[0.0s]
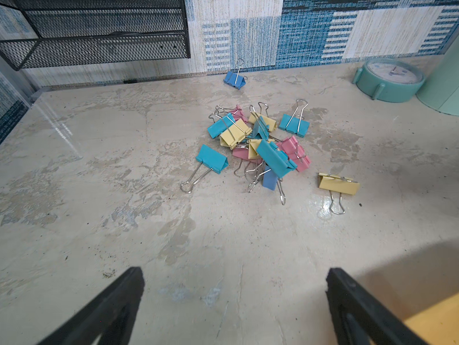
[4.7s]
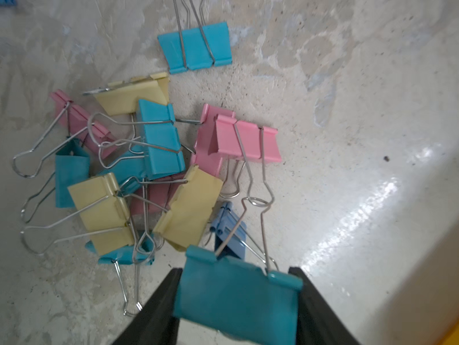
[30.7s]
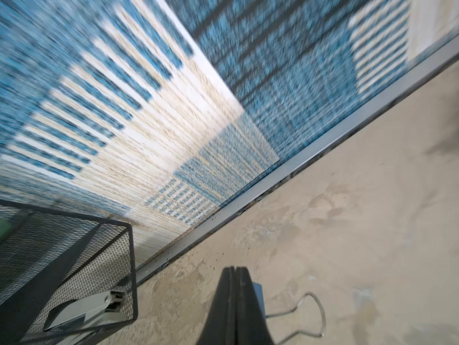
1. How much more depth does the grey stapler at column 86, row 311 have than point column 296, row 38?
Roughly 6.0 cm
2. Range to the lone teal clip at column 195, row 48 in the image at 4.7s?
Roughly 13.1 cm
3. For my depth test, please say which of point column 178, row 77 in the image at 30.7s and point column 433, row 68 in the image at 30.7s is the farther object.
Point column 433, row 68 in the image at 30.7s
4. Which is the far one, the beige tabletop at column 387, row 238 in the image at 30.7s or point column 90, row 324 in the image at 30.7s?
Point column 90, row 324 in the image at 30.7s
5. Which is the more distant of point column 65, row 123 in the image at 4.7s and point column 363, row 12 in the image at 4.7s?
Point column 65, row 123 in the image at 4.7s
